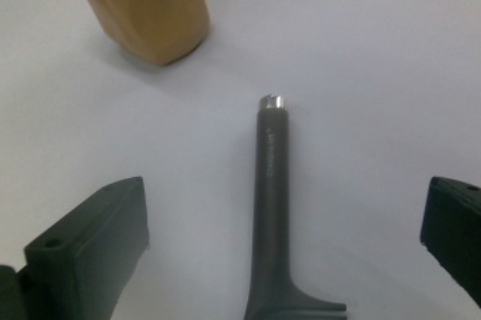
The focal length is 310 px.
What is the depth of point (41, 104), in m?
0.23
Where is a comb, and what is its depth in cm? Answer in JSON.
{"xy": [272, 230], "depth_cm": 15.1}
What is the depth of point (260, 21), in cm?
23.7
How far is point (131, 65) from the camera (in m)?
0.23
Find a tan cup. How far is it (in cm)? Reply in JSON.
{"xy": [152, 24], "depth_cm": 19.8}
